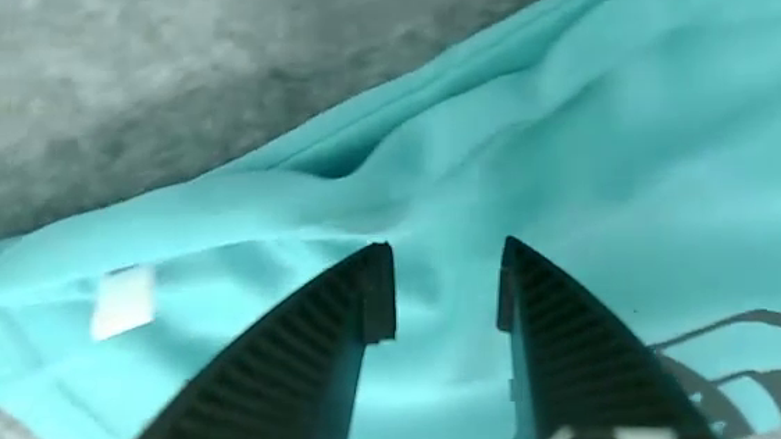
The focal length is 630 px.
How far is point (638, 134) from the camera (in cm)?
13.1
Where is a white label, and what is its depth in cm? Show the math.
Position in the image: (122, 300)
Edges: (122, 270), (122, 332)
Span in pixels = 332 - 270 = 62 px
Physical span: about 1.3 cm
Depth = focal length * physical span / span in pixels = 630 * 1.3 / 62 = 13.2 cm
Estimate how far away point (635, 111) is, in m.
0.130
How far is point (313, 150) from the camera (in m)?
0.137
